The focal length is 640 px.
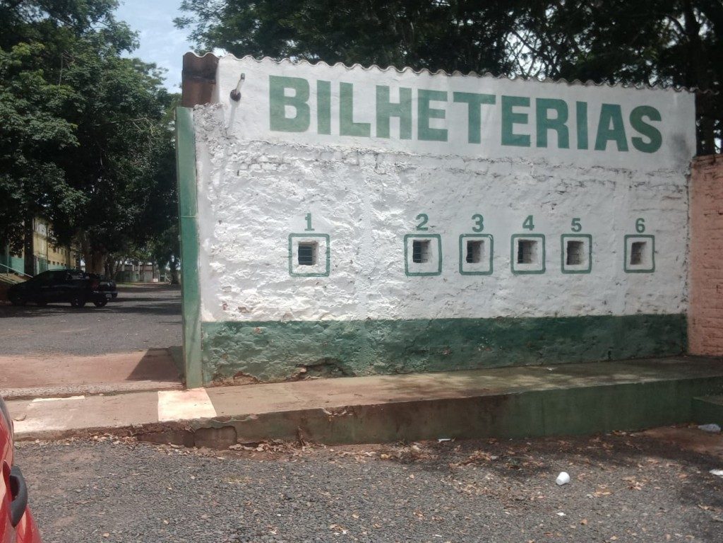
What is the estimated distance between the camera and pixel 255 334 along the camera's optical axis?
6852mm

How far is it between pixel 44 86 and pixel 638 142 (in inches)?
614

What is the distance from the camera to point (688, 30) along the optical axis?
11.7m

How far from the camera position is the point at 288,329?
6.97m

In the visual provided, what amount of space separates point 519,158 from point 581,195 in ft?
3.15

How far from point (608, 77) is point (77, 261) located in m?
58.5

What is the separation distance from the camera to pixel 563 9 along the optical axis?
1270 cm

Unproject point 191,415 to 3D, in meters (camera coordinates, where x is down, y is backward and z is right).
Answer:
(1.26, -5.57, -1.49)

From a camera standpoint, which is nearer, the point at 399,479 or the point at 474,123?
the point at 399,479

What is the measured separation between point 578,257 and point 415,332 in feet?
7.93

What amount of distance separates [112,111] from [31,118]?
119 inches

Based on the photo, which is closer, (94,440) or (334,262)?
(94,440)

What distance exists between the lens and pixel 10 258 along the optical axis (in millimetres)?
39250

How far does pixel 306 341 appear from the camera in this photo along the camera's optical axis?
277 inches

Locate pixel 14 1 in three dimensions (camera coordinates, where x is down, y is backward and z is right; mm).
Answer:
(-8506, -20125, -10959)

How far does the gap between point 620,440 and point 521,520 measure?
267 centimetres

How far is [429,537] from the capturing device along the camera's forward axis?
13.1 feet

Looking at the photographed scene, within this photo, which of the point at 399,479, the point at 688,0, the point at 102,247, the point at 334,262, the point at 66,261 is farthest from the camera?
the point at 66,261

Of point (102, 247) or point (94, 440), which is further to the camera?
point (102, 247)

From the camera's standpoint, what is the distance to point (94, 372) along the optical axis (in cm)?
793

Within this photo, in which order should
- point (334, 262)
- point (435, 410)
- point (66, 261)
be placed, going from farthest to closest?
1. point (66, 261)
2. point (334, 262)
3. point (435, 410)

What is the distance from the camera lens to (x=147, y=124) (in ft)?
66.2

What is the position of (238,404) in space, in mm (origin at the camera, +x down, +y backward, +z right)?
(1241, -5973, -1155)
